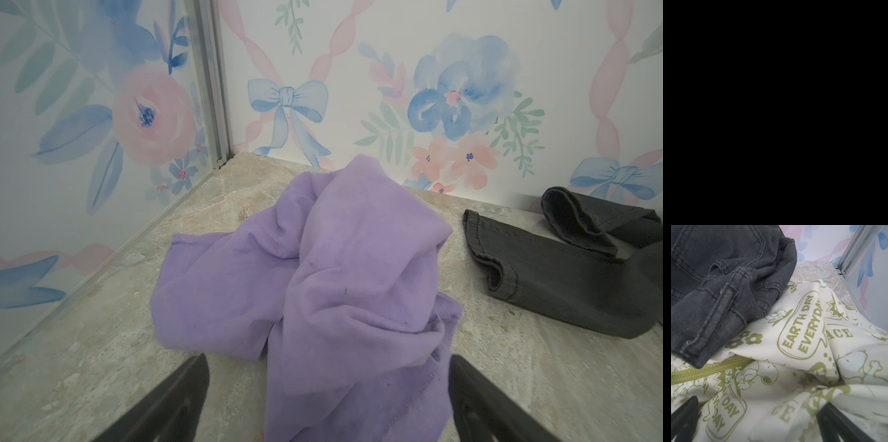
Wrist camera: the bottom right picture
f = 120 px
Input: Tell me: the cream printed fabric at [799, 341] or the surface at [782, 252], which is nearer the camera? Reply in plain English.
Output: Checking the cream printed fabric at [799, 341] against the surface at [782, 252], the one with less depth is the cream printed fabric at [799, 341].
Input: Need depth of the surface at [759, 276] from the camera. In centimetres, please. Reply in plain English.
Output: In this image, the depth of the surface at [759, 276] is roughly 14.7 cm.
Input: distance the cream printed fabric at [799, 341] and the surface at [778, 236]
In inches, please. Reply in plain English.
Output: The segment joining the cream printed fabric at [799, 341] and the surface at [778, 236] has a length of 7.4 in.
